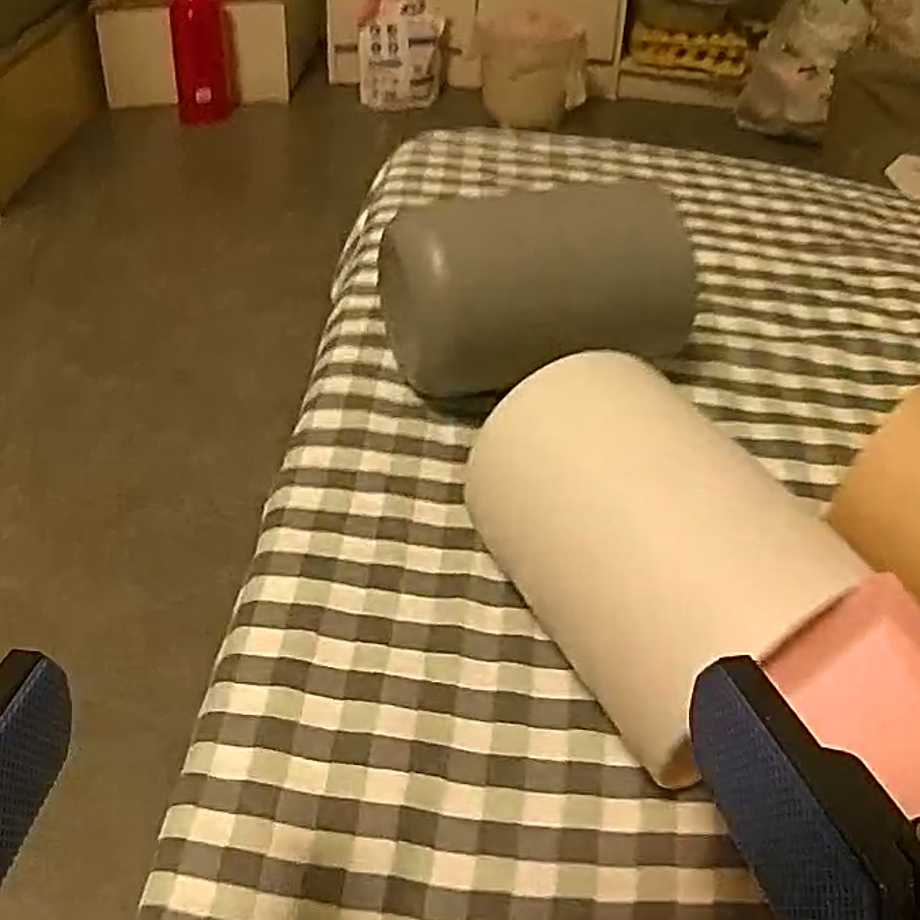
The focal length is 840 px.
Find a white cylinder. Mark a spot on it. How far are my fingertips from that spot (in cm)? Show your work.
Where the fingertips would meet: pixel (376, 652), depth ≈ 13.1 cm
White cylinder: pixel (654, 548), depth ≈ 17.2 cm
Ahead = object depth - fingertip depth = 17.2 - 13.1 = 4.1 cm
Right of the fingertips ≈ 6.0 cm
Down from the fingertips ≈ -1.0 cm
Total distance = √(ahead² + right² + down²) = √(4.1² + 6.0² + (-1.0)²) = 7.3 cm
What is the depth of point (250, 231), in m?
1.449
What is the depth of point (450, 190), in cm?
43.5
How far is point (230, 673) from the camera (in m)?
0.224
